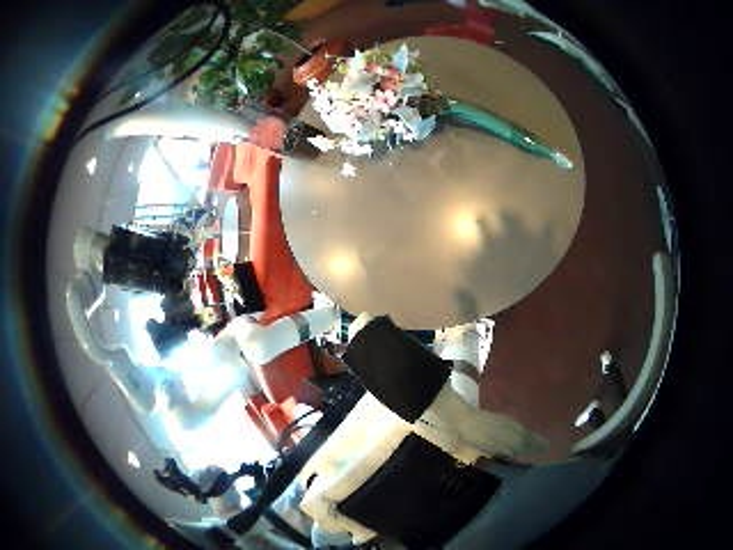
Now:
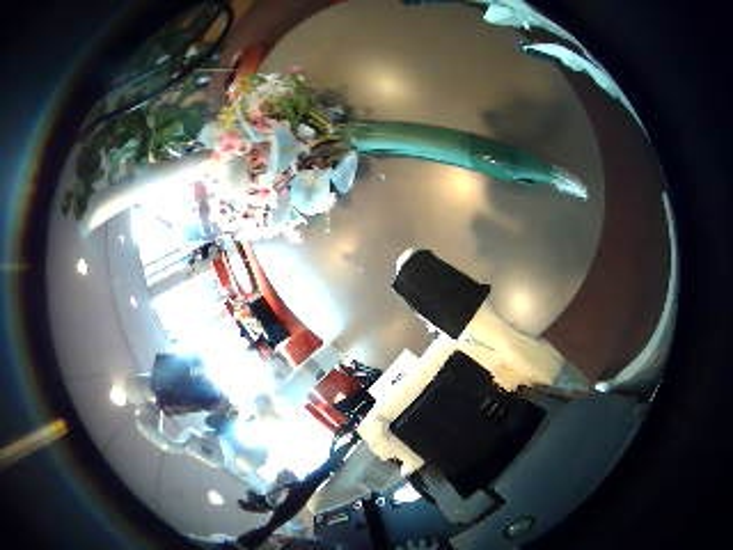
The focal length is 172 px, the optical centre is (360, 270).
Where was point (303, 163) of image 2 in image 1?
[409, 103]
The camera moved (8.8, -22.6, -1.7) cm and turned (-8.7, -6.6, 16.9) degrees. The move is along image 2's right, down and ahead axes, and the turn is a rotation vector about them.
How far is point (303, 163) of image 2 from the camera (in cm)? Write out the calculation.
In image 1: (409, 103)
Lens distortion: too large to triangulate
Depth by eye ≈ 18.7 cm
